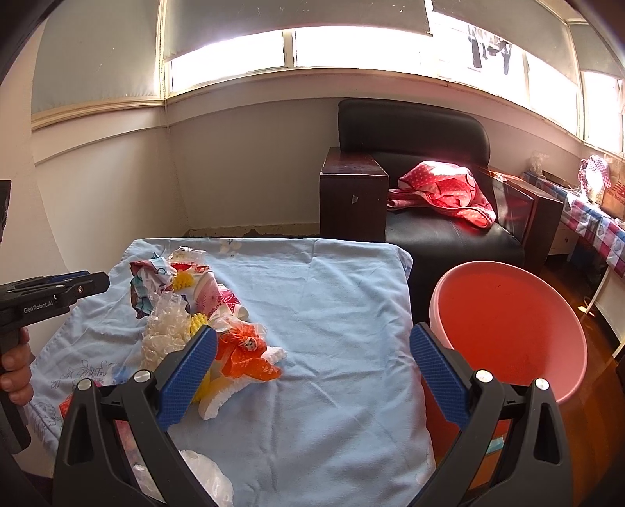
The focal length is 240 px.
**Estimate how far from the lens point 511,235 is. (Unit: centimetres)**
About 67.3 centimetres.

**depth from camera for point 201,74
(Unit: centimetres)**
About 100.4 centimetres.

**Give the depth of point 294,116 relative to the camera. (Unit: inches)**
About 43.2 inches.

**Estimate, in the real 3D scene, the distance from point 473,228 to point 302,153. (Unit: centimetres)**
About 92.1 centimetres.

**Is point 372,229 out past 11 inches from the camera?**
Yes.

